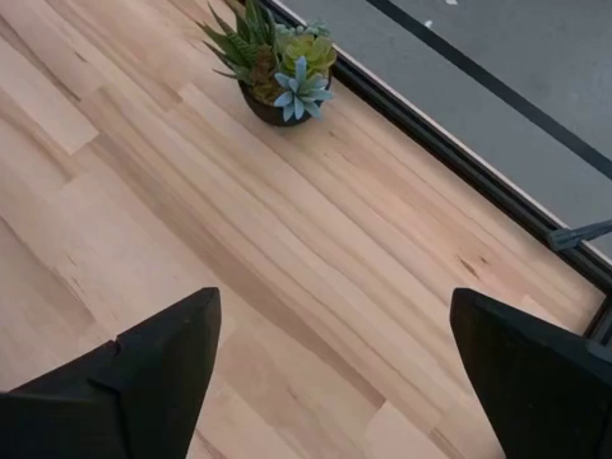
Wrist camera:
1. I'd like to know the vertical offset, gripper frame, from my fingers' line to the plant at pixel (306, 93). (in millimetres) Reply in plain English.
Moving 41 millimetres up aligns it.
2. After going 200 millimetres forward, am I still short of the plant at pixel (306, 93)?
yep
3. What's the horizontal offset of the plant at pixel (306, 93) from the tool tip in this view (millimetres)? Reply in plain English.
Estimate: 6 millimetres to the left.
